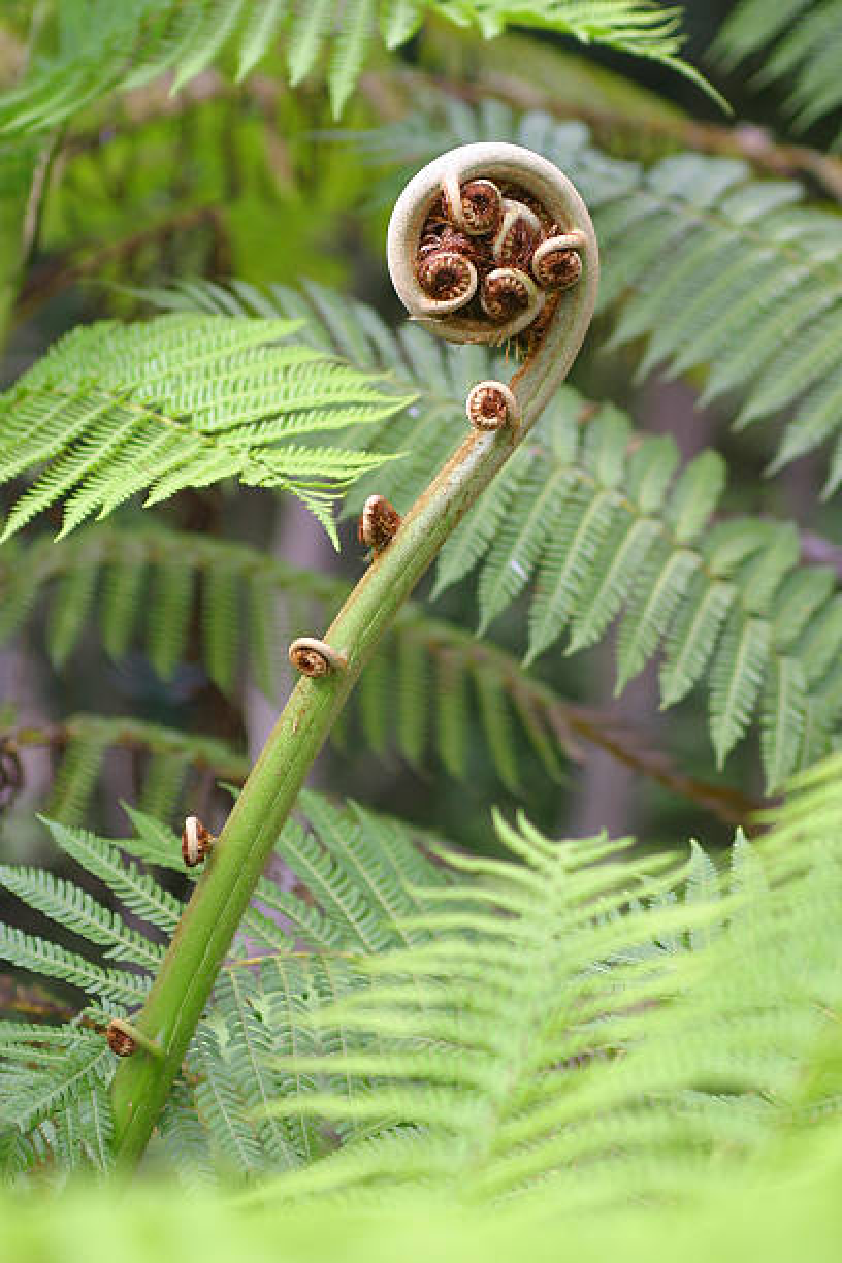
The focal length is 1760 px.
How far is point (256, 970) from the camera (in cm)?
67.8
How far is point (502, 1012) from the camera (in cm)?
45.3
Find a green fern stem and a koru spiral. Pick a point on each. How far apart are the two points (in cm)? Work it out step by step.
Green fern stem: pixel (353, 640), depth ~ 55.0 cm
Koru spiral: pixel (498, 267), depth ~ 56.4 cm
Difference in the image plane ~ 12.8 cm
Depth difference = 56.4 - 55.0 = 1.4 cm
Distance = sqrt(difference in the image plane**2 + depth difference**2) = sqrt(12.8**2 + 1.4**2) = 12.9 cm
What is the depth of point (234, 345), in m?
0.750
